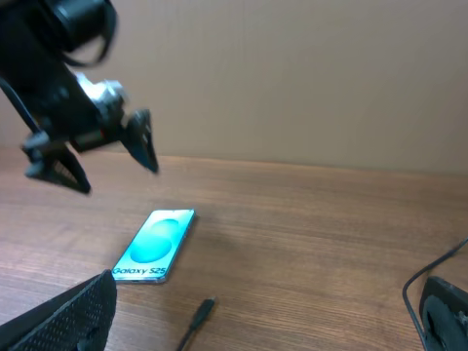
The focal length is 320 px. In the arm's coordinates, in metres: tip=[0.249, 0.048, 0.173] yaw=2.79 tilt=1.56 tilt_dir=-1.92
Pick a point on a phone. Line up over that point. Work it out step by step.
Phone: at (142, 266)
Where the gripper would land: below the picture
Gap right in the picture: about -0.154 m
Gap up in the picture: about 0.214 m
Picture right, in the arm's axes = (cos(yaw), sin(yaw)) = (cos(2.79), sin(2.79)) = (-0.939, 0.344)
Picture up, in the arm's axes = (-sin(yaw), cos(yaw)) = (-0.344, -0.939)
Move = gap right * picture right + gap up * picture up = -0.154 * (-0.939, 0.344) + 0.214 * (-0.344, -0.939) = (0.071, -0.254) m
Goal = tip + move = (0.249, 0.048) + (0.071, -0.254) = (0.320, -0.206) m
Length of the move = sqrt(0.071^2 + (-0.254)^2) = 0.264 m
Already lined up (within 0.02 m)? 0.264 >= 0.02, so no
